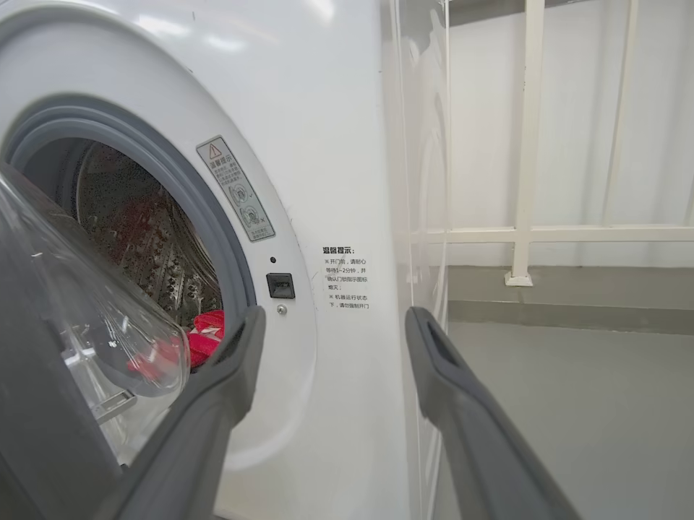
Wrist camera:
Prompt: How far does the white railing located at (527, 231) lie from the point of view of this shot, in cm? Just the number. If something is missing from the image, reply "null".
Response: 106.3

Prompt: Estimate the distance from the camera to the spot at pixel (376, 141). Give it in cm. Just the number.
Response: 20.6

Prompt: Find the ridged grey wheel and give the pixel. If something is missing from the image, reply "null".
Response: null

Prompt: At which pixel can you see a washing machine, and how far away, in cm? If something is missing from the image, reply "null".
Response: (310, 145), 21.7 centimetres

